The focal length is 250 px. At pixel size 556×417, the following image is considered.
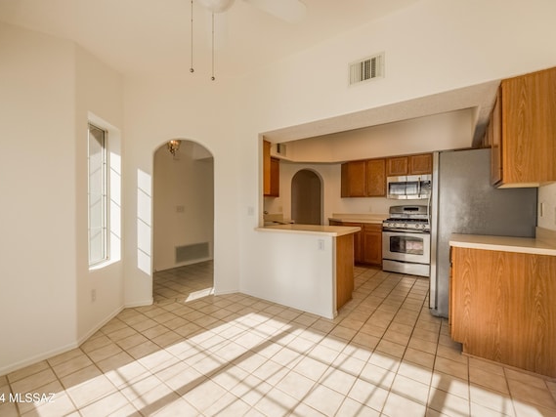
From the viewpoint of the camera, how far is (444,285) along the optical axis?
2.82m

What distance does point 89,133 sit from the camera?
2891 millimetres

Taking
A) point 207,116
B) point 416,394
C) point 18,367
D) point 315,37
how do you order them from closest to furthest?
point 416,394 → point 18,367 → point 315,37 → point 207,116

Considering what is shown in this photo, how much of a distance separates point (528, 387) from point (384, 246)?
10.4 ft

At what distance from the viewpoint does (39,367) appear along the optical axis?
211cm

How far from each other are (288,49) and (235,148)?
1.47 metres

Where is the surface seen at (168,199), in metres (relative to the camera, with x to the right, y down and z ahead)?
(-2.24, -0.18, 5.23)

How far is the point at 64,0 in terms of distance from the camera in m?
2.05

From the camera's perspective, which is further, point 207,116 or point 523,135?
point 207,116

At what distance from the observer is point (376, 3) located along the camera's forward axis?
224cm

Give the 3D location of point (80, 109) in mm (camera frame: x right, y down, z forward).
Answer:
(-1918, -962, 2497)

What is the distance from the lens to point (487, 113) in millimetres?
2596

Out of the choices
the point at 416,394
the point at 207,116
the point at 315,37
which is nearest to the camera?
the point at 416,394

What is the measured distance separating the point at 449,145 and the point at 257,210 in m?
3.71

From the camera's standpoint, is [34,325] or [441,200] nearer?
[34,325]

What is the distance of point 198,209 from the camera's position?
5.83m

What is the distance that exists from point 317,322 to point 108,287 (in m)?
2.42

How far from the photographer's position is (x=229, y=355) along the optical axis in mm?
2197

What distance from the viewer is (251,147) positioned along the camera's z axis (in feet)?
11.9

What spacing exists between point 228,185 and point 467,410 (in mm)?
3292

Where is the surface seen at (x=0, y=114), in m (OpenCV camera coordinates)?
(-2.20, -0.75, 2.05)

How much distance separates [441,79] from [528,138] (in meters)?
0.81

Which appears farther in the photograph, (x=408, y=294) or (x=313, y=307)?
(x=408, y=294)
